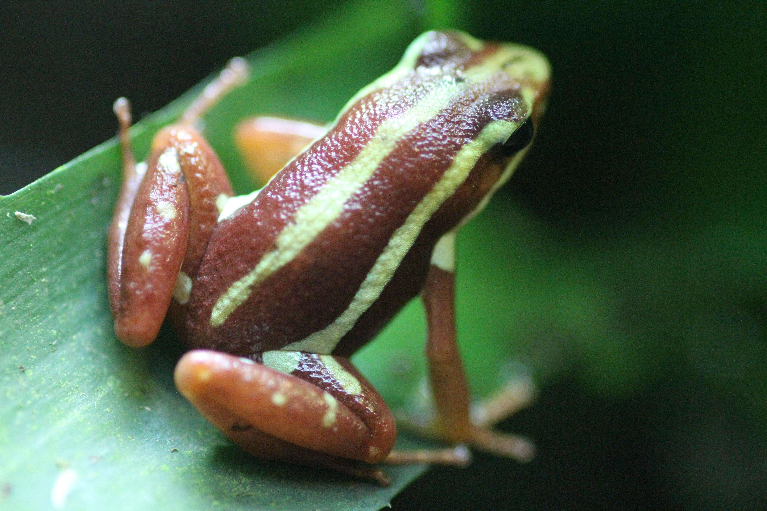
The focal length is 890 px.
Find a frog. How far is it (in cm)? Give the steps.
Pixel: (325, 254)
Edges: (190, 401), (518, 46)
Size in the image = sqrt((518 - 190)**2 + (401 - 46)**2) = 483 px
Real size ~ 2.0 cm
Distance = focal length * real size / size in the image = 890 * 2.0 / 483 = 3.7 cm
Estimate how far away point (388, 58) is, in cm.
4.5
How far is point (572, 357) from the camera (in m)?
0.05
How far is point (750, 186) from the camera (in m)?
0.04
